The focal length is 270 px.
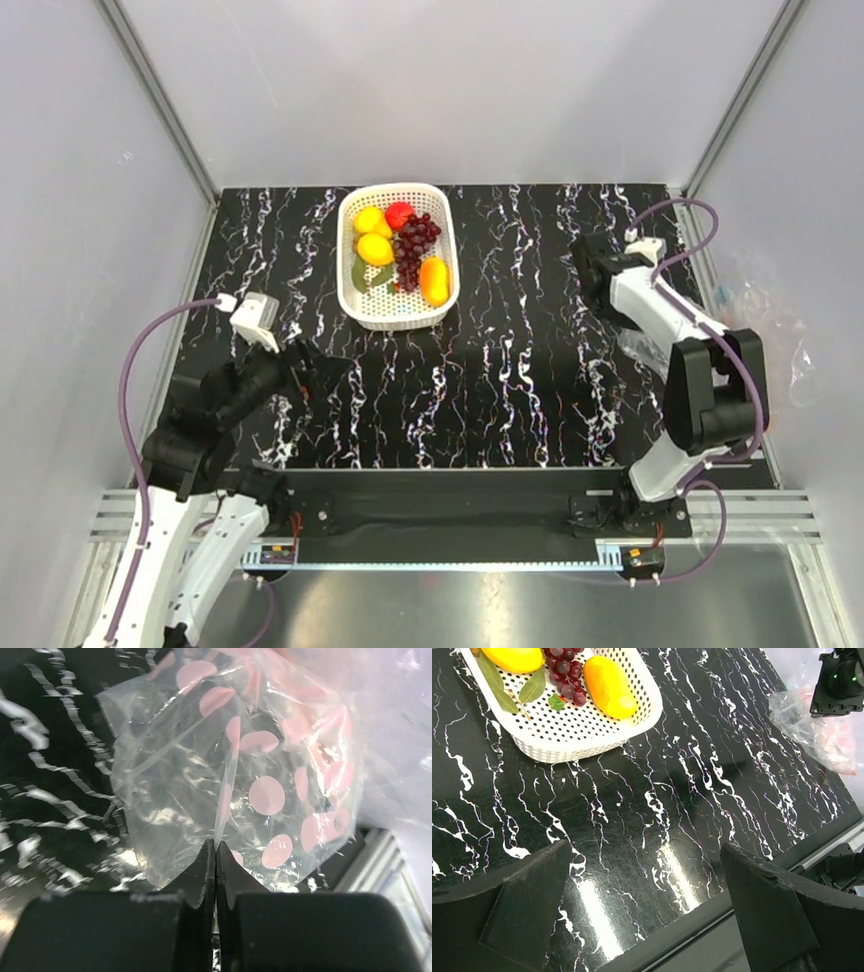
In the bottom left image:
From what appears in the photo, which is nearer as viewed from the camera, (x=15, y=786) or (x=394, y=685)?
(x=15, y=786)

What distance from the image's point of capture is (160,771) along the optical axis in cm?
23.0

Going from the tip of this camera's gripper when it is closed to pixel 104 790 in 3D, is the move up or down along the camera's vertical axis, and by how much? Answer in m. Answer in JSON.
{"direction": "up", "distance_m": 0.037}

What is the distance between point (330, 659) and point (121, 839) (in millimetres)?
268

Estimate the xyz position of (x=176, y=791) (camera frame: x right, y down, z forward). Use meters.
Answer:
(-0.038, -0.019, 0.236)

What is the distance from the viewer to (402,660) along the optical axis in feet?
0.798

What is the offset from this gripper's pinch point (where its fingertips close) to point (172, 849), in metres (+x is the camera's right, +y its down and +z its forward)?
(-0.040, 0.015, 0.091)

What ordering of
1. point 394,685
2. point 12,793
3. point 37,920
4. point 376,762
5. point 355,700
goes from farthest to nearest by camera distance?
point 376,762, point 355,700, point 394,685, point 12,793, point 37,920

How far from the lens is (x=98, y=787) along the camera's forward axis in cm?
21.3

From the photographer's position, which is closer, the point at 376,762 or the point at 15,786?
the point at 15,786

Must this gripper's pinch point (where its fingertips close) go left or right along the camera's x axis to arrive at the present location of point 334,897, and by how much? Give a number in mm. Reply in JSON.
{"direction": "right", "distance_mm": 17}

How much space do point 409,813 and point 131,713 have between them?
1.263ft

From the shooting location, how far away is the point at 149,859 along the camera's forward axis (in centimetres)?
23.7

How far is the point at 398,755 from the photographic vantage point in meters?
0.317

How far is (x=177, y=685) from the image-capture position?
0.750ft

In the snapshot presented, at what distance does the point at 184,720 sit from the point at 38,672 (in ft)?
0.361

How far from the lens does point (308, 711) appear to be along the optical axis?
10.55 inches

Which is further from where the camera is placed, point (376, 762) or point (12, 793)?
point (376, 762)

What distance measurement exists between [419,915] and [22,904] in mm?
626

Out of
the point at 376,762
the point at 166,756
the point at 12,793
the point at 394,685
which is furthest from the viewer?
the point at 376,762

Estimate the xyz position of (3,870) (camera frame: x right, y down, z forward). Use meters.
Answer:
(-0.155, 0.042, 0.188)

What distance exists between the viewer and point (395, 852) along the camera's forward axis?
0.437 meters

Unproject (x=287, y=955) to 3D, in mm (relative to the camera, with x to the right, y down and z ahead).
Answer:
(8, 16, 30)

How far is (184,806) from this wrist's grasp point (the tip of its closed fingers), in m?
0.097

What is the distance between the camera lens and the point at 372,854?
411mm

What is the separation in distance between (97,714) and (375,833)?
0.431 metres

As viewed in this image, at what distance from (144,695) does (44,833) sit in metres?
0.136
